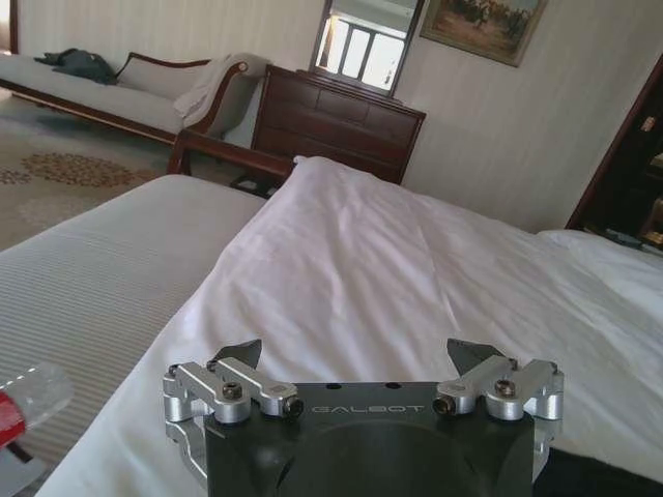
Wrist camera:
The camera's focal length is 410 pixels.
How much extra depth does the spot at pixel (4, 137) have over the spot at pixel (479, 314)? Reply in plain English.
Close to 1.77 m.
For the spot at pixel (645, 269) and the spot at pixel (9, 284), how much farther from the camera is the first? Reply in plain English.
My estimate is 0.51 m.
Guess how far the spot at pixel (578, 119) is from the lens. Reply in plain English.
Its depth is about 3.21 m.
